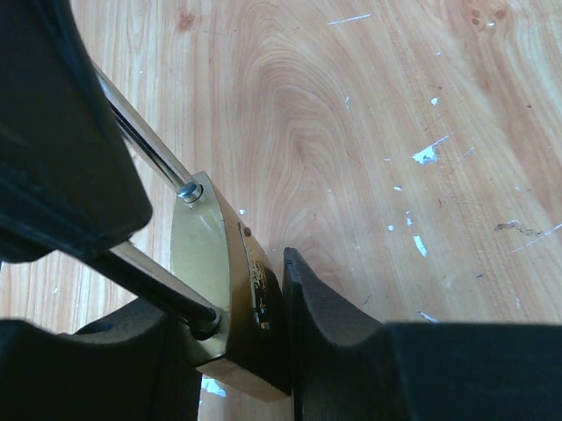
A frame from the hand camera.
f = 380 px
is the surface at (245,363) behind the surface at (163,42) depth-wise
True or false?

false

Which is the more distant of the surface at (259,44) and the surface at (235,286)?

the surface at (259,44)

How far off is the surface at (536,192) from whoever took this picture?

15 centimeters

What depth would a depth sensor at the camera report for the surface at (330,260)?

16 centimeters

What depth would a depth sensor at the camera report for the surface at (228,301)?

9 centimeters

distance from the surface at (228,301) to the surface at (536,192)?

13 centimeters

